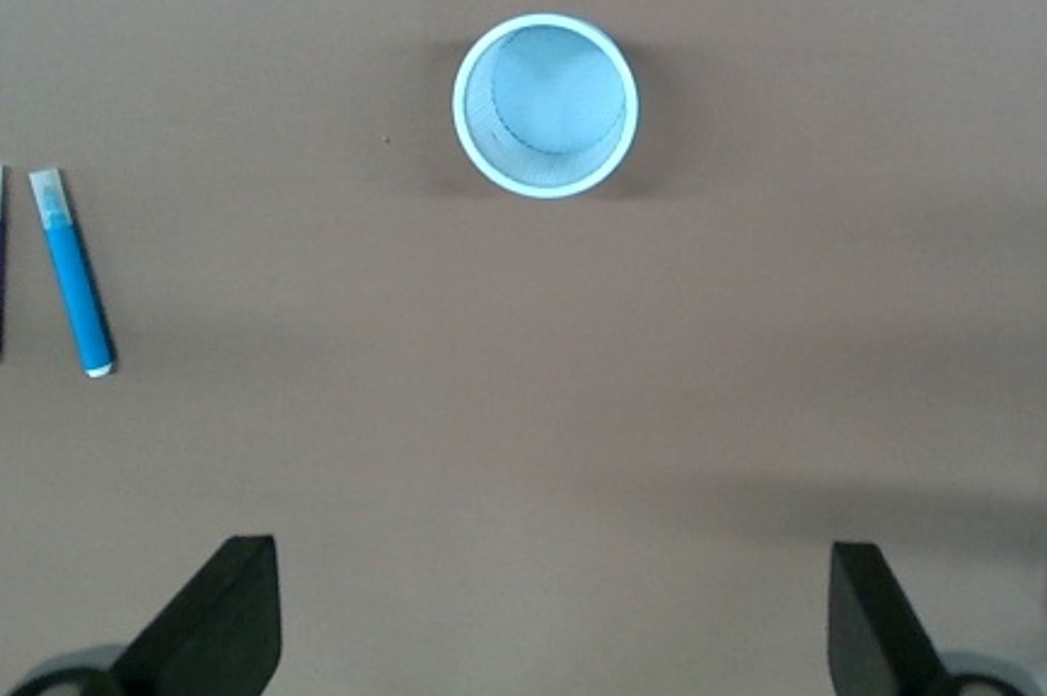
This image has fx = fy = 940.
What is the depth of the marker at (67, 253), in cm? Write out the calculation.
Real size ≈ 13.3 cm
Endpoints: (43, 169), (102, 376)
Size in the image = √((102 - 43)² + (376 - 169)²) = 215 px
Depth = focal length · real size / size in the image = 940 · 13.3 / 215 = 58.1 cm
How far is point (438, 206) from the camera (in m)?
0.570
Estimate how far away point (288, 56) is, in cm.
54.8
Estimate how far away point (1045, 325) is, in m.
0.589
